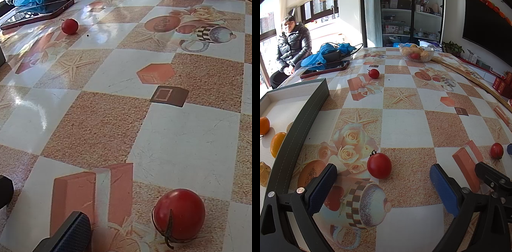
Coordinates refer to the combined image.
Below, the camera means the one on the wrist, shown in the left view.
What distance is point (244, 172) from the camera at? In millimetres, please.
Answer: 115 millimetres
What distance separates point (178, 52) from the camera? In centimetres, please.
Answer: 20.5 centimetres
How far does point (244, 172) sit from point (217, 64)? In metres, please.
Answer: 0.106 metres
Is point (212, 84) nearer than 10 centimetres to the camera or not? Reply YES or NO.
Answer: NO
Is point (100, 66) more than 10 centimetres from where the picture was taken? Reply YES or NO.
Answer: YES
